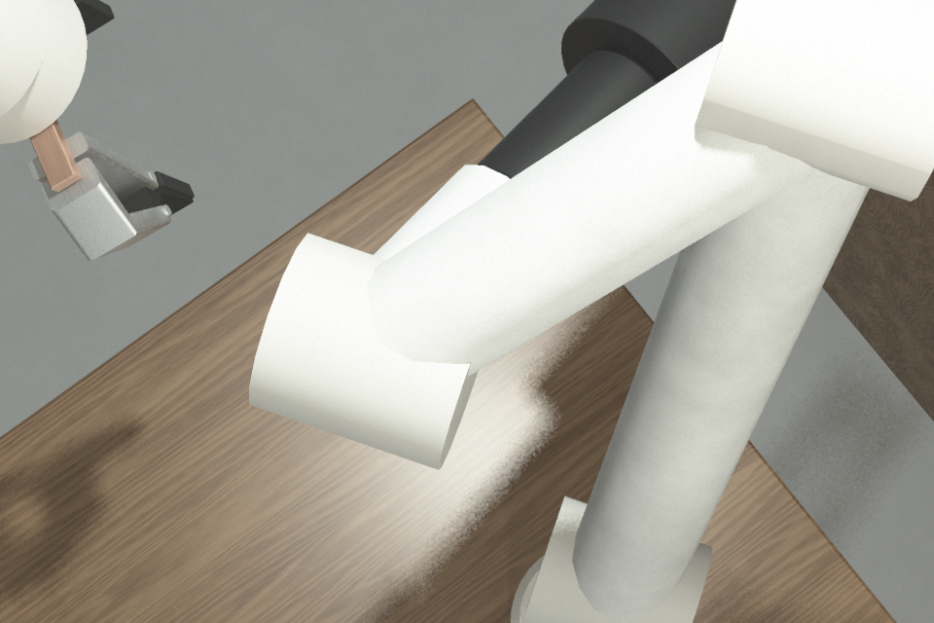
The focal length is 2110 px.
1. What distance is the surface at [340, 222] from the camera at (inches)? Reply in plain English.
Somewhere near 43.6 inches.
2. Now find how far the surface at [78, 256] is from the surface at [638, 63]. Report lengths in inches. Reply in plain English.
I'd say 48.2 inches.
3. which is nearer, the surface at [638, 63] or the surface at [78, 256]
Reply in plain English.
Pretty sure it's the surface at [638, 63].
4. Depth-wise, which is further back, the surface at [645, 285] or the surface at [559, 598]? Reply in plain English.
The surface at [645, 285] is deeper.
